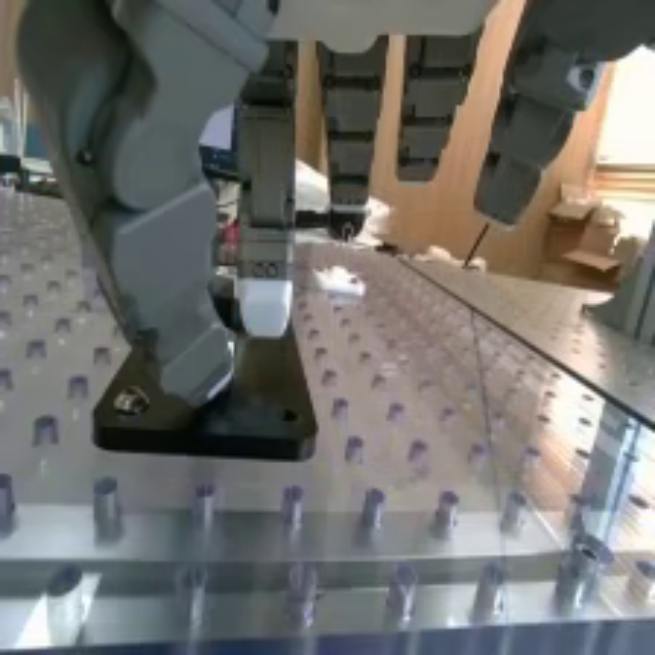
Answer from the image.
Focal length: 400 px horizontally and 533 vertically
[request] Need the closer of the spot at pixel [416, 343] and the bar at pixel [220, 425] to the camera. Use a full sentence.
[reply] When the spot at pixel [416, 343] and the bar at pixel [220, 425] are compared by distance to the camera, the closer is the bar at pixel [220, 425].
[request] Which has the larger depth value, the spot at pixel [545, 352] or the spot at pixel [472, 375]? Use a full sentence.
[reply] Of the spot at pixel [545, 352] and the spot at pixel [472, 375], the one with the larger depth is the spot at pixel [545, 352].
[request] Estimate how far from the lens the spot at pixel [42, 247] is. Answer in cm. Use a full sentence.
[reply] From where the picture was taken, the spot at pixel [42, 247] is about 29.2 cm away.
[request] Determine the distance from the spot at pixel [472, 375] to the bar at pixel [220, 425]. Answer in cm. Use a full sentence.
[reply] The straight-line distance between the spot at pixel [472, 375] and the bar at pixel [220, 425] is 15.0 cm.
